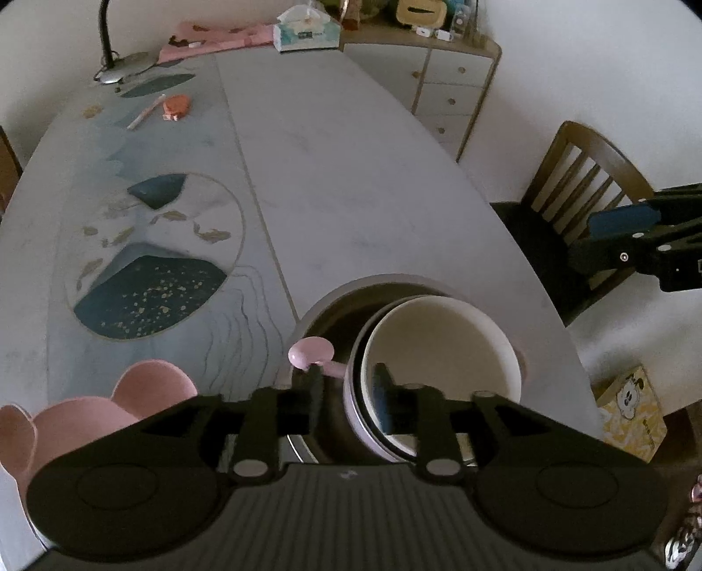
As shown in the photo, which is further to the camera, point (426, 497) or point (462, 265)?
point (462, 265)

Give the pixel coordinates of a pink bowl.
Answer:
(351,408)

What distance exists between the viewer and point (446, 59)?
2.713 ft

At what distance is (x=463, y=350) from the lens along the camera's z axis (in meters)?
0.178

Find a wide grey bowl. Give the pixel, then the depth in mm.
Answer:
(324, 307), 246 mm

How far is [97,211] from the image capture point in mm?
346

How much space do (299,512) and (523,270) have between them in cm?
40.0

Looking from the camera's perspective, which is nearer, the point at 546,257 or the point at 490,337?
the point at 490,337

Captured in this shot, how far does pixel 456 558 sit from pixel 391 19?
127.2 cm

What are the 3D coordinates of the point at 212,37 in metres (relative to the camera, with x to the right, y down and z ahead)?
(-0.409, -0.774, 0.706)

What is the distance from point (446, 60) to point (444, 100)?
6.69 inches

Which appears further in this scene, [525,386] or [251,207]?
[251,207]

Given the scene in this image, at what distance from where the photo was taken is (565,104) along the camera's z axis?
71.4cm

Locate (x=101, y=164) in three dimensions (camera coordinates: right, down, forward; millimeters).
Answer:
(-404, -212, 395)

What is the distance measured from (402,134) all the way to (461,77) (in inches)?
27.96

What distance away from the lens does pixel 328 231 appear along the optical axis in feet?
1.192

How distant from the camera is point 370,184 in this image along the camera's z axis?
1.346 feet

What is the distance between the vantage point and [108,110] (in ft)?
1.600

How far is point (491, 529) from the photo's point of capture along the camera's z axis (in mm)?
40
